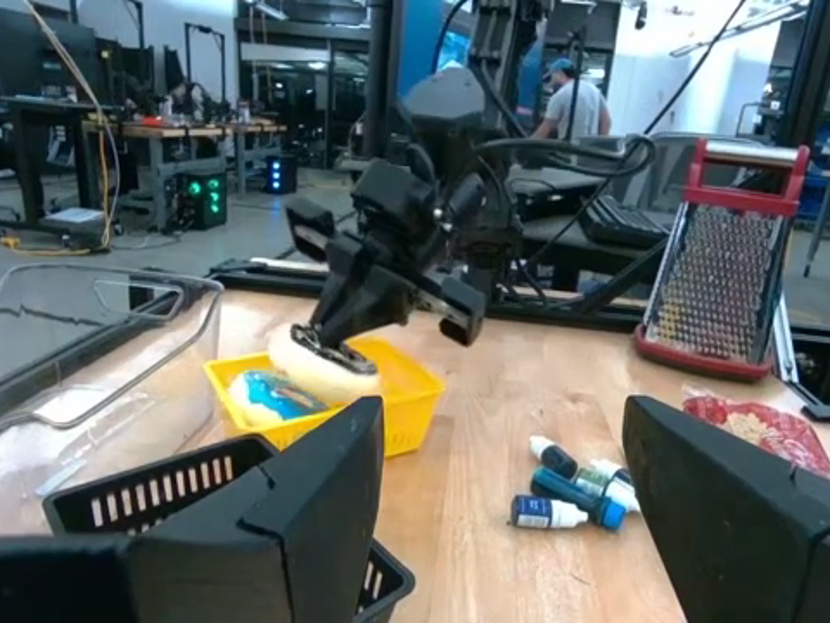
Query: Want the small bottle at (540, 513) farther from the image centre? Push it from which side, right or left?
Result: left
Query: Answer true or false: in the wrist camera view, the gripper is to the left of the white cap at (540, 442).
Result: true
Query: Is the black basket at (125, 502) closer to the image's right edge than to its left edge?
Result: no
